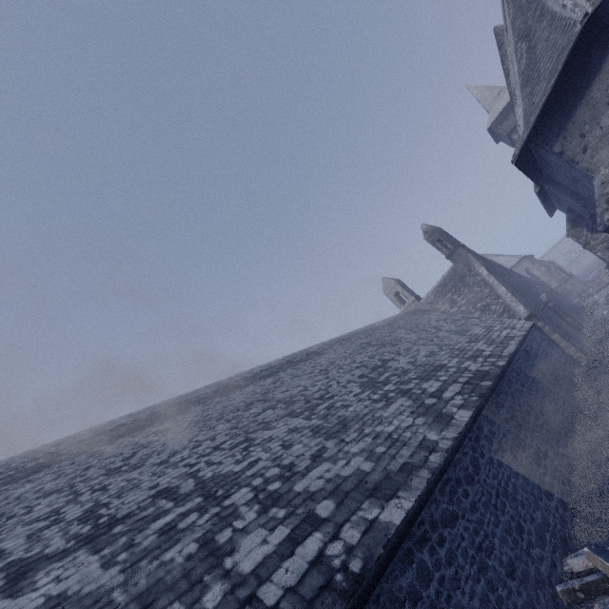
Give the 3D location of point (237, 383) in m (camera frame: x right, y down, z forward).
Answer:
(-2.72, 3.23, 12.36)

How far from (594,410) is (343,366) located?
7.97m

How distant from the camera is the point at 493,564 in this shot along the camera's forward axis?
4.64 metres

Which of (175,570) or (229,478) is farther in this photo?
(229,478)

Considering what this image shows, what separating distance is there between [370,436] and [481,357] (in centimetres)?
664

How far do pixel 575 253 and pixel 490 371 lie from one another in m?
94.6

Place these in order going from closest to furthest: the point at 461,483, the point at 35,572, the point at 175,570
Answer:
the point at 175,570
the point at 35,572
the point at 461,483

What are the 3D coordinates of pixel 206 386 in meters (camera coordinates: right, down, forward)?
(-3.83, 3.23, 11.95)

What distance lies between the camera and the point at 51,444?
8422mm

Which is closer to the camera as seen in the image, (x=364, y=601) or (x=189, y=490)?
(x=364, y=601)

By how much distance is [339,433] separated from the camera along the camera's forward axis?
705 cm

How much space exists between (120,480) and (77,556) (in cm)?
206

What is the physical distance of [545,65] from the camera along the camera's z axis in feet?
26.8

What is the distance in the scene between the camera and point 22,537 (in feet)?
16.6

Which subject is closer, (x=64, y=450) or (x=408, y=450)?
(x=408, y=450)

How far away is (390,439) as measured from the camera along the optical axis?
6.45m

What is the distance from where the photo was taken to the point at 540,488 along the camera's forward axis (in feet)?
21.2

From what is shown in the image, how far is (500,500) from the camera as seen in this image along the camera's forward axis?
569 cm

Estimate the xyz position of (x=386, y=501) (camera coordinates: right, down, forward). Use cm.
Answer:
(126, 302, 466)

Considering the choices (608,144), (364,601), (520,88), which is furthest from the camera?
(520,88)

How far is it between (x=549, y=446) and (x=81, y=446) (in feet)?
41.2

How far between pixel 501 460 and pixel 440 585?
355 cm

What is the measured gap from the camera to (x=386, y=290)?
28.1 metres
